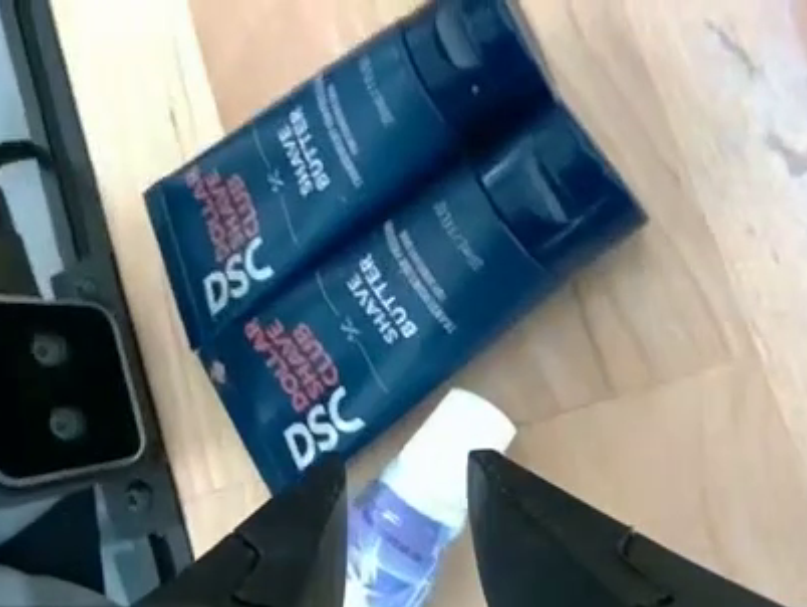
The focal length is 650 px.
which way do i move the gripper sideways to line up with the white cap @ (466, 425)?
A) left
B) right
B)
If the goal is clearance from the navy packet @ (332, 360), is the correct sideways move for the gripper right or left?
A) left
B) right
B)
